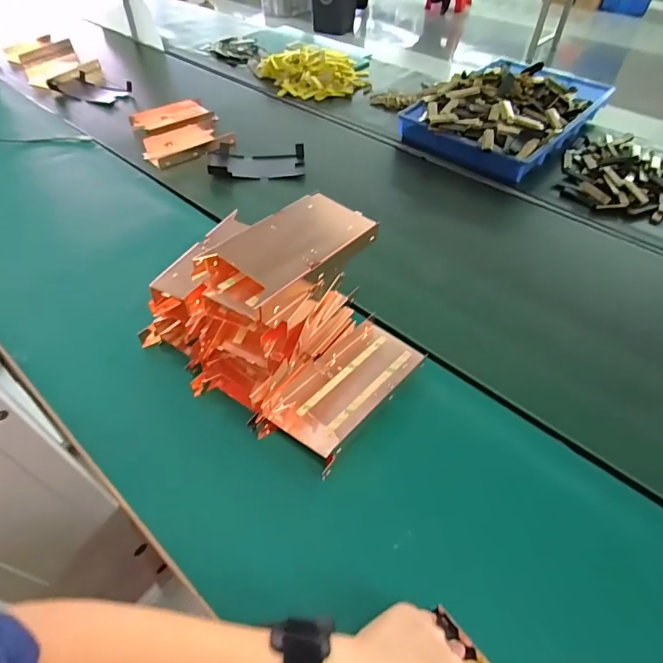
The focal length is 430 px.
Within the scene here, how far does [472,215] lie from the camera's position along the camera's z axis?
30.14 inches

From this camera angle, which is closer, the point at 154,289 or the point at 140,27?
the point at 154,289

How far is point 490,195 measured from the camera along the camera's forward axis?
75.5 centimetres

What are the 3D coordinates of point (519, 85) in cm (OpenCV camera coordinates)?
(37.0, -48.4, 84.5)

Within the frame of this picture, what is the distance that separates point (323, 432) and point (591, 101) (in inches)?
33.06

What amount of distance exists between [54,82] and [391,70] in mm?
789

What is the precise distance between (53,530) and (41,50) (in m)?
1.283

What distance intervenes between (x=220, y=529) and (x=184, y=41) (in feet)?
4.288

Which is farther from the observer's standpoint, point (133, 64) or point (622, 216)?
point (133, 64)

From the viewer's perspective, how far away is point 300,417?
43.9cm

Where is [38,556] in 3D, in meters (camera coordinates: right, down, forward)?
(-0.229, 0.176, 0.336)

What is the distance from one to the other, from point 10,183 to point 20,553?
2.022 ft

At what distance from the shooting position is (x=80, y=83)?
1.016 meters

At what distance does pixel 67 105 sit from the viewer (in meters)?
0.984

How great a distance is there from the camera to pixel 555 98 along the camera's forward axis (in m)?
0.831

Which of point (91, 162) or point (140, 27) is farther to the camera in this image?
point (140, 27)

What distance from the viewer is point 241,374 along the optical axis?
0.454 metres

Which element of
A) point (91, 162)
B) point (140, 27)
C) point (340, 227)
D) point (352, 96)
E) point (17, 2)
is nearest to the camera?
point (340, 227)

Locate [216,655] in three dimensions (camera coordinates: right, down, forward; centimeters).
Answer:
(-6.4, 17.9, 23.8)

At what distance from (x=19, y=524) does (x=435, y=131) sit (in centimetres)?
82.0

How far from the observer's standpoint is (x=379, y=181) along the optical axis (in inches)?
33.91

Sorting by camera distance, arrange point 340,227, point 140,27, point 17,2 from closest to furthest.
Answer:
point 340,227 < point 140,27 < point 17,2

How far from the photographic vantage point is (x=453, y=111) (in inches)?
31.70
